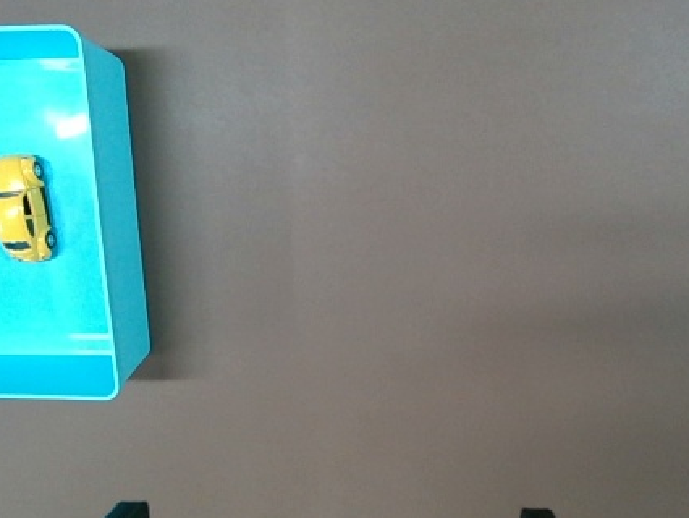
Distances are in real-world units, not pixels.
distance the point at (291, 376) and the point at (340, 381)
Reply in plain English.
The actual distance between the point at (291, 376) and the point at (340, 381) is close to 52 millimeters.
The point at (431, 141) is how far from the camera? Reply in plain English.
The z-distance from the camera to the point at (431, 141) is 608 millimeters.
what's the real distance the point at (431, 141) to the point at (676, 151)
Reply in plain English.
The vector from the point at (431, 141) to the point at (676, 151) has a length of 234 millimeters.
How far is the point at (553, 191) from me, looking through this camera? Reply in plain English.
The camera is separated from the point at (553, 191) by 605 millimeters.
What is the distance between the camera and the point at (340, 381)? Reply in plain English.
In camera coordinates, the point at (340, 381) has a depth of 657 millimeters.
